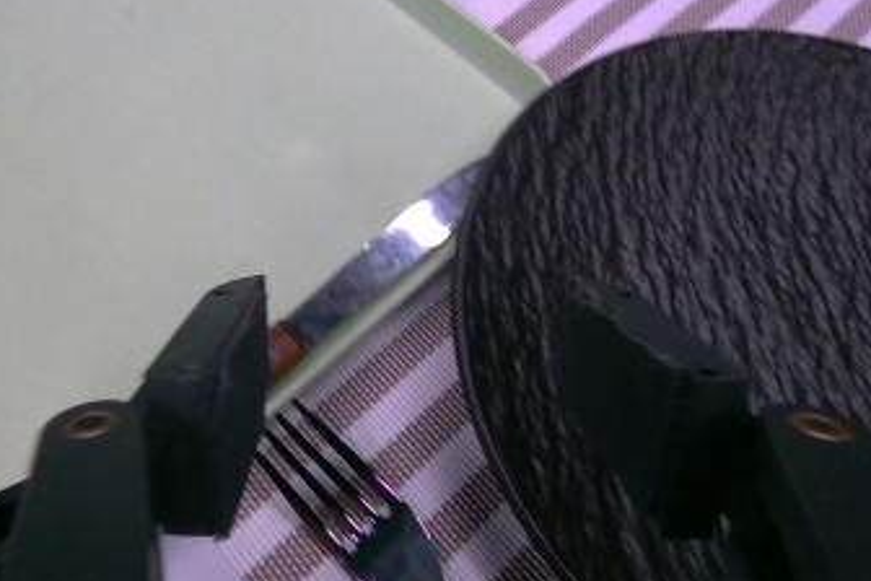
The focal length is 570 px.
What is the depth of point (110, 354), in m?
0.173
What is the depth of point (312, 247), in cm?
18.6
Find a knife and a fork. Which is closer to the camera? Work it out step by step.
Knife: pixel (416, 234), depth ≈ 18.2 cm
Fork: pixel (361, 522), depth ≈ 15.5 cm
Depths: 15.5 < 18.2
Answer: fork
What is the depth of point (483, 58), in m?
0.209
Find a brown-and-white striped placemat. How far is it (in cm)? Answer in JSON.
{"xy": [571, 16], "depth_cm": 22.8}
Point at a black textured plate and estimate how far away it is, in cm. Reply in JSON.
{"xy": [698, 180], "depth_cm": 18.4}
